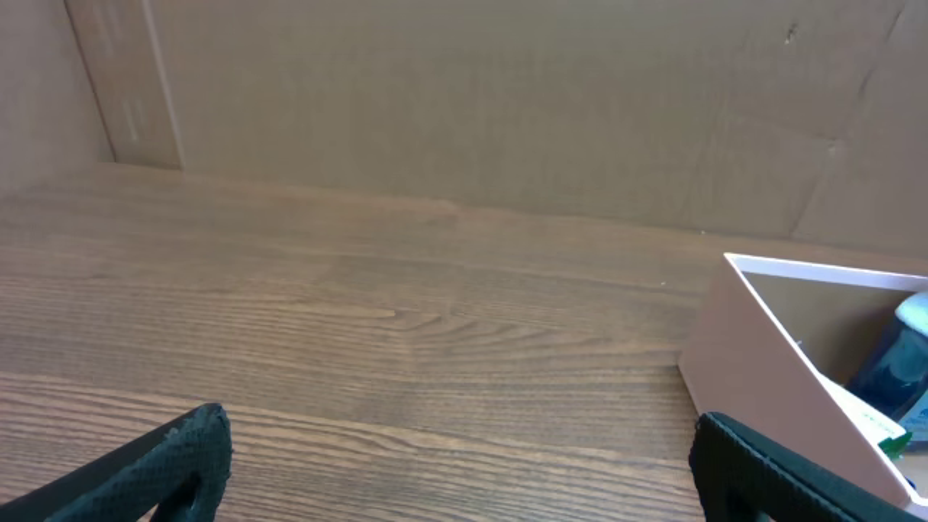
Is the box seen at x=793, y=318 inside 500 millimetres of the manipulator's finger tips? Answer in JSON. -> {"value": true}
